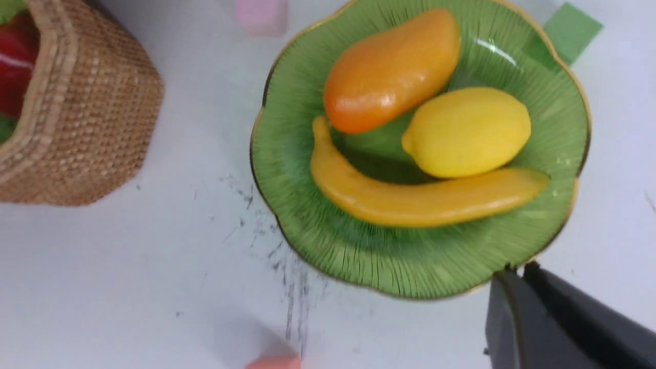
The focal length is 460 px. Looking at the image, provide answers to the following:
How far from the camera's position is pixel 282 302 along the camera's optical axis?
39.9cm

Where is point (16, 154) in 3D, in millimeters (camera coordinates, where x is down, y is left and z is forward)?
(-25, 211, 306)

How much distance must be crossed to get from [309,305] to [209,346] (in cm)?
9.6

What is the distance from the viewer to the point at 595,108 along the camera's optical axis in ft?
1.203

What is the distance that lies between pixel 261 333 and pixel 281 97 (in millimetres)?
201

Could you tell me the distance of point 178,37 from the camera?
44.0 centimetres

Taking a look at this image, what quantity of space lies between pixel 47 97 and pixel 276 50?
186mm

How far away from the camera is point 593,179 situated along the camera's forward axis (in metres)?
0.363

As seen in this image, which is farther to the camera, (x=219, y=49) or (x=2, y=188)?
(x=219, y=49)

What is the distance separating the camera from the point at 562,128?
13.02 inches

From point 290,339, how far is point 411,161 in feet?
0.592

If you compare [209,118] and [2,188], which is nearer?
[2,188]

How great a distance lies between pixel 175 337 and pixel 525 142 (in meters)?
0.330

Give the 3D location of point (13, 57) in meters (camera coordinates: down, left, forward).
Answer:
(-0.101, 0.242, 0.347)

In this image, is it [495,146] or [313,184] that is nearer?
[495,146]

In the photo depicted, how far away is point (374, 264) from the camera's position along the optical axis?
35.8cm

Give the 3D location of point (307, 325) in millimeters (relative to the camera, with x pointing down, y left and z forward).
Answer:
(112, 26, 393)

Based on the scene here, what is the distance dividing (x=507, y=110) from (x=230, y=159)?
23.7cm

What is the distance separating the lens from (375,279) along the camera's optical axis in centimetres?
34.9

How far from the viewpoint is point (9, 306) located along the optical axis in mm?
446

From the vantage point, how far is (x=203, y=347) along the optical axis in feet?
1.333
